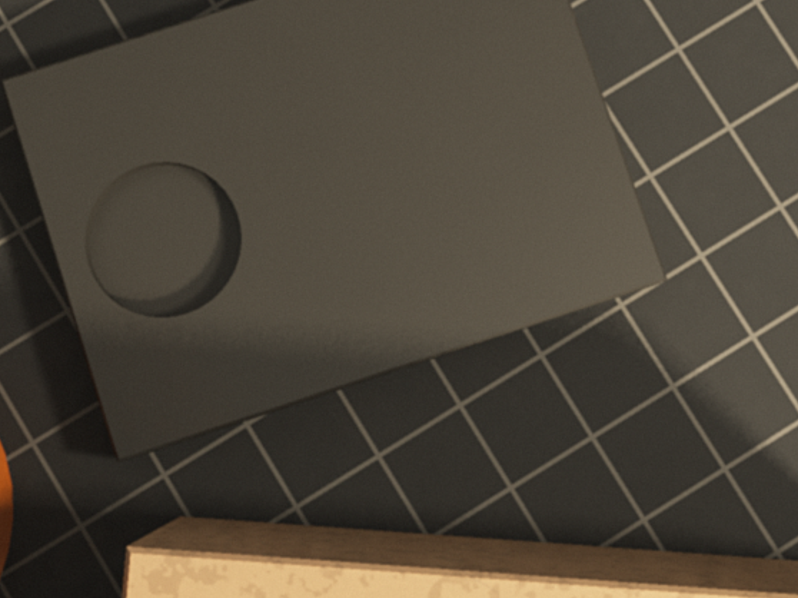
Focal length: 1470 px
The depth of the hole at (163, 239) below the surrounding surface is 0.004 metres.
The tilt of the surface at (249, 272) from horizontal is 0 degrees.
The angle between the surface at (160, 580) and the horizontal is 0 degrees.
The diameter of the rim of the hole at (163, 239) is 0.027 metres.
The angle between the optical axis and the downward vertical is 4 degrees.
